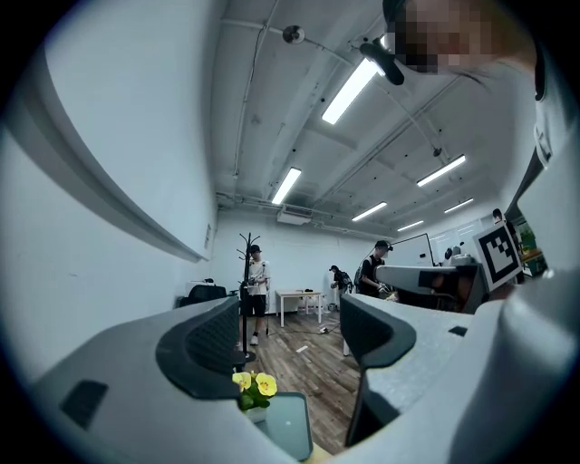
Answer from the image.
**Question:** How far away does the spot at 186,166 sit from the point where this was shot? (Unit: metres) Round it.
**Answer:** 1.26 m

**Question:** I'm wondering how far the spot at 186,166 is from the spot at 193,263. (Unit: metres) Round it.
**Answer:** 1.94 m

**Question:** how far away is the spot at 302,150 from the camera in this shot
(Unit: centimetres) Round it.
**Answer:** 255 cm

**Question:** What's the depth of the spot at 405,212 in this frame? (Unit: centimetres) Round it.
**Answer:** 544 cm

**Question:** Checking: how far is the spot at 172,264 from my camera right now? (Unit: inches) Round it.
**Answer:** 59 in

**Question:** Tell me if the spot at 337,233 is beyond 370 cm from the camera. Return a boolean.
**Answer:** true

